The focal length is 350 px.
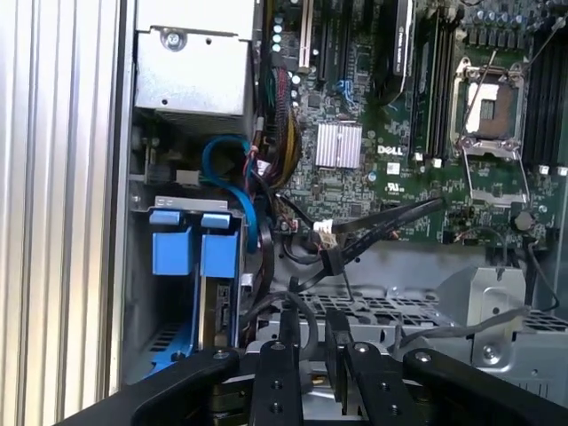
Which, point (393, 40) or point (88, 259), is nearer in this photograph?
point (393, 40)

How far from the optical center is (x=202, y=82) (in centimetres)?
20.1

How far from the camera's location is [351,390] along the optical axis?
3.98 inches

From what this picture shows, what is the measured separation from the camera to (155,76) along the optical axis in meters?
0.199

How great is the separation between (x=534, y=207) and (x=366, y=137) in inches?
7.75

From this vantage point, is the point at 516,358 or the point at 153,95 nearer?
the point at 153,95

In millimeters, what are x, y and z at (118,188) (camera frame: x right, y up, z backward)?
(-95, 16, -199)

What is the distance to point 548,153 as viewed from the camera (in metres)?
0.362

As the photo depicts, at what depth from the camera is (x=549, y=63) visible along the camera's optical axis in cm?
36.1

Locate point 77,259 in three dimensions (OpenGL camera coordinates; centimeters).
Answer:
(-21.6, -4.4, -36.3)

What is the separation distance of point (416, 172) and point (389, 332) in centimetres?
16.6

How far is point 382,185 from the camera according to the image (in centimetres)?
35.9

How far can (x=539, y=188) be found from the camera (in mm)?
369

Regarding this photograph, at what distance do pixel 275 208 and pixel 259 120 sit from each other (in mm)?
88

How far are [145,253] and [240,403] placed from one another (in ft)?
0.552

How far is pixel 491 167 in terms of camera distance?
0.366 metres

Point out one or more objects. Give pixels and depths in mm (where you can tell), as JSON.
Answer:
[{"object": "disk", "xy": [219, 254], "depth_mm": 217}, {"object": "grey cage", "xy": [391, 306], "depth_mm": 343}, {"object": "loose wires", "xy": [382, 222]}, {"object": "green board", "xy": [383, 185], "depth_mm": 359}]

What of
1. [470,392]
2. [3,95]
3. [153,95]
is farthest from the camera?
[3,95]
